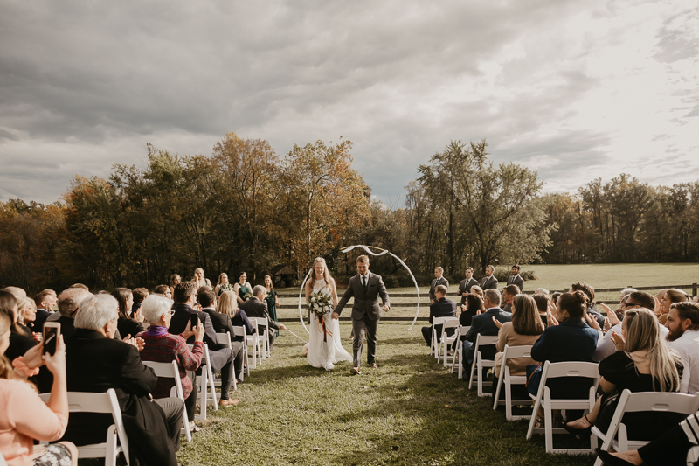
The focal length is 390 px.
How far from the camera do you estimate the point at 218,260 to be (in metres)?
37.8

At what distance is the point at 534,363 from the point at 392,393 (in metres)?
2.31

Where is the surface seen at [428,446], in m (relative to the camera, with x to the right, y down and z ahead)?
(0.90, 2.41, 4.39)

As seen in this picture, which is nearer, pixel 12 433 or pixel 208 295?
pixel 12 433

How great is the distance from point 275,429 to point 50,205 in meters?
62.1

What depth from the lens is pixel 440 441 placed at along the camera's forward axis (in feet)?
14.8

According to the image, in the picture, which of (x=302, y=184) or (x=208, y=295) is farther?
(x=302, y=184)

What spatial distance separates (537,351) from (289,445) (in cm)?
306

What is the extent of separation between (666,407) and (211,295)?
5.50m

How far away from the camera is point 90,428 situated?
3115 mm

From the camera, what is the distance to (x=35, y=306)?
5.79 metres

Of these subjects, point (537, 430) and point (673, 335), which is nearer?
point (673, 335)

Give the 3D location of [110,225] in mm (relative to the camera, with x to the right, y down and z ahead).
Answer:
(-22548, -742, 36594)

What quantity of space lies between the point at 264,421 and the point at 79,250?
132 ft

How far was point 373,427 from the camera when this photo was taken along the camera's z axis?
16.3ft

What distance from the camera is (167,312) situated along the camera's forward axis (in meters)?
4.20

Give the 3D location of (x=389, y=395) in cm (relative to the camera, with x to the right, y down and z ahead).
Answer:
(63, 259, 619)

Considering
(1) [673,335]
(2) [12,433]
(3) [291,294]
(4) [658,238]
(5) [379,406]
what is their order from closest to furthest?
(2) [12,433]
(1) [673,335]
(5) [379,406]
(3) [291,294]
(4) [658,238]

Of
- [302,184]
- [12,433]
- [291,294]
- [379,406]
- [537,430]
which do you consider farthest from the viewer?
[302,184]

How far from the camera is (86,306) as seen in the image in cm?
308

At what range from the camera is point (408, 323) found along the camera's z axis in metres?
15.9

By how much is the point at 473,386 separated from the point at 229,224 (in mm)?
33919

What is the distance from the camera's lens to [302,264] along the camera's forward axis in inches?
1351
